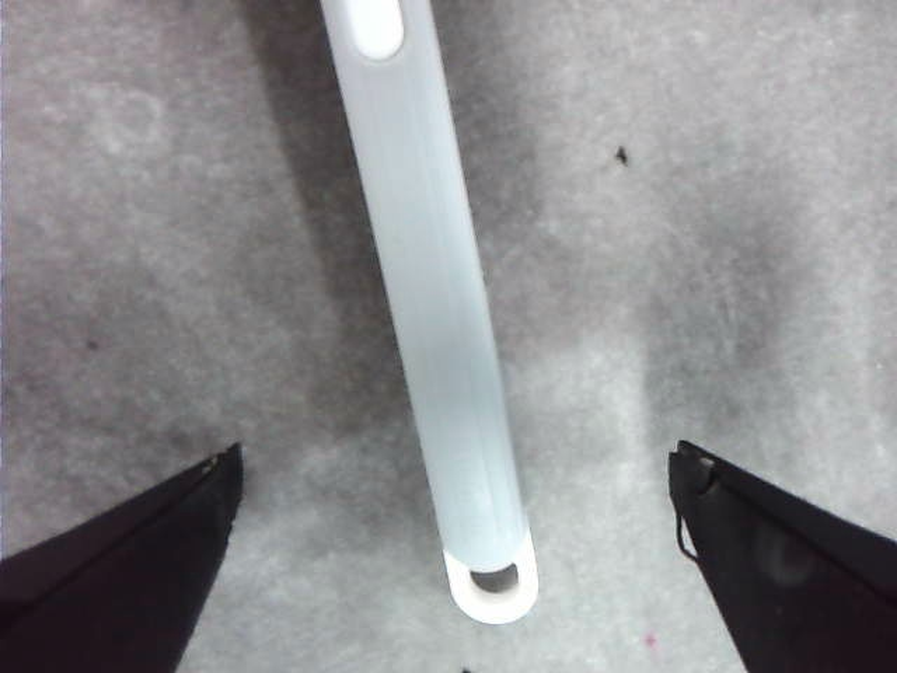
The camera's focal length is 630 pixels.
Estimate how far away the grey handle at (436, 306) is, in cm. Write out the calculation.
True span ~ 1.9 cm
Edge pixels: (392, 316), (486, 295)
Span in pixels = sqrt((486 - 392)**2 + (316 - 295)**2) = 96 px
Distance from the camera = focal length * true span / span in pixels = 630 * 1.9 / 96 = 12.5 cm
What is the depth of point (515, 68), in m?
0.136
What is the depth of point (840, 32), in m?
0.138
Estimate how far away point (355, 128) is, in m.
0.114
